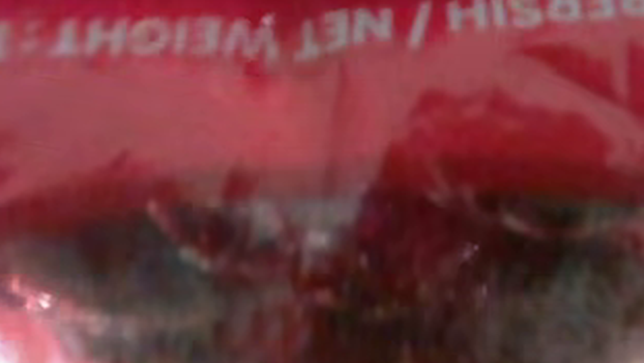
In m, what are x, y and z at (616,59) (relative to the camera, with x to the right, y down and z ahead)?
(0.031, -0.013, 0.068)

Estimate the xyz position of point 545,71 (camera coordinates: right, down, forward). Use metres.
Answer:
(0.024, -0.012, 0.070)

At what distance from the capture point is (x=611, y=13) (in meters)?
0.067

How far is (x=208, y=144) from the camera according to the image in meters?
0.081

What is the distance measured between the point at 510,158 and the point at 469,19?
0.61 inches

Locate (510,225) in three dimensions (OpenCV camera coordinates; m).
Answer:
(0.021, 0.005, 0.073)

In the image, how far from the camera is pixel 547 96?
0.070 m

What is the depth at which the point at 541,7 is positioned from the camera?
0.226ft

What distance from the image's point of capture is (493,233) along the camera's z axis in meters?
0.073

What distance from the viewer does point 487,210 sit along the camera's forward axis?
0.073m

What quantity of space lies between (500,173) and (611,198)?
0.013 m

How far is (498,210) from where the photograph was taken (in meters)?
0.073

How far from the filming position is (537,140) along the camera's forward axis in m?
0.071

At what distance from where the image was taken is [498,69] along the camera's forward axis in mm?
71
